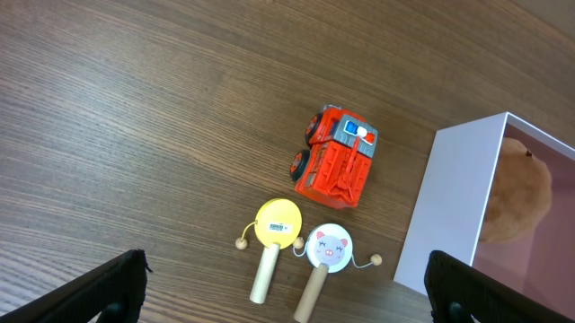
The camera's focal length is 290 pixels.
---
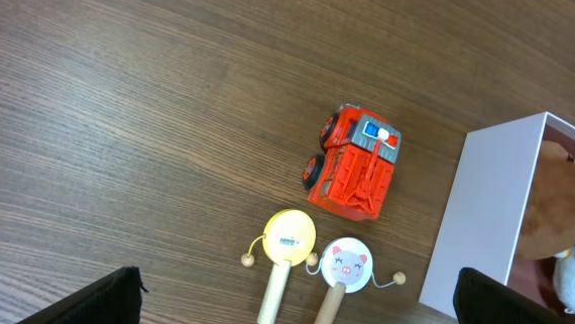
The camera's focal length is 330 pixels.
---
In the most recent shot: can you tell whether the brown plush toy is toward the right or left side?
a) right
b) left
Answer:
a
